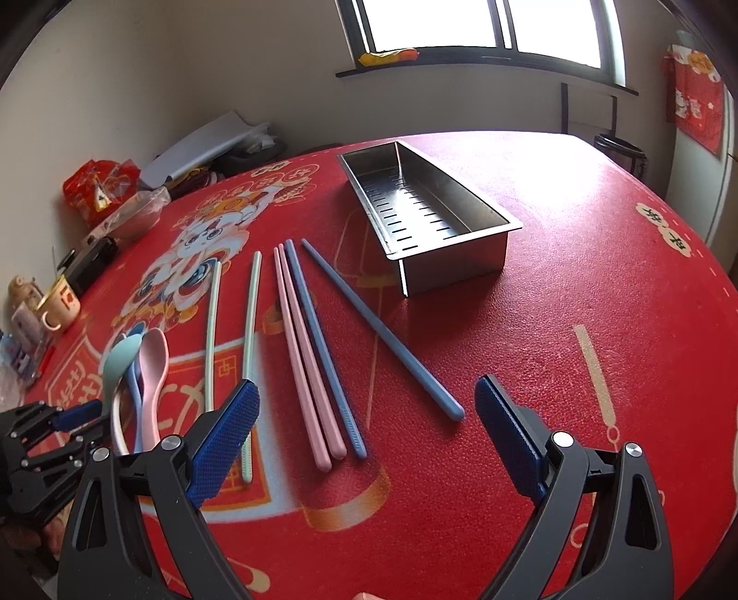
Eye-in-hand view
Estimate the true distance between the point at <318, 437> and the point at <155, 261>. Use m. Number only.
0.433

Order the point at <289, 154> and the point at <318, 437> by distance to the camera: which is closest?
point at <318, 437>

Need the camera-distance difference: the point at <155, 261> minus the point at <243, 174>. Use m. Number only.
-0.228

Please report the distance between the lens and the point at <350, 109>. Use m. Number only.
1.047

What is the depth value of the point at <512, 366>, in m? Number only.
0.144

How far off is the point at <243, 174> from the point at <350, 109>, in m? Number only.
0.740

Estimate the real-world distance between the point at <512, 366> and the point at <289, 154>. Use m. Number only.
1.399

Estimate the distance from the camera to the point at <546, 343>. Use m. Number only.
0.147

